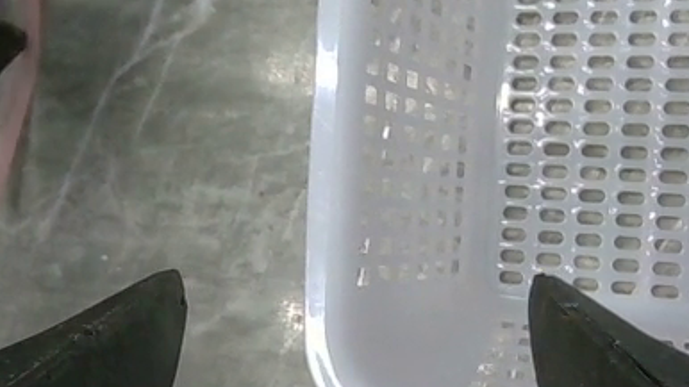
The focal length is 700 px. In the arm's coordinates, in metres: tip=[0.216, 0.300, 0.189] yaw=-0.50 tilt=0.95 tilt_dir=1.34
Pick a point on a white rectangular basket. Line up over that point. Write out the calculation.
White rectangular basket: at (623, 63)
Going straight down, the gripper lands at: (510, 258)
Offset right in the image ≈ 0.050 m
Offset up in the image ≈ 0.084 m
Image right, in the arm's axes = (cos(yaw), sin(yaw)) = (cos(-0.50), sin(-0.50)) = (0.878, -0.479)
Image up, in the arm's axes = (-sin(yaw), cos(yaw)) = (0.479, 0.878)
Move = offset right × image right + offset up × image up = 0.050 × (0.878, -0.479) + 0.084 × (0.479, 0.878) = (0.084, 0.050) m
Target = tip + move = (0.216, 0.300) + (0.084, 0.050) = (0.300, 0.350) m
Distance to move = √(0.084² + 0.050²) = 0.098 m
Lined up to begin with (within 0.02 m)? 0.098 ≥ 0.02, so no
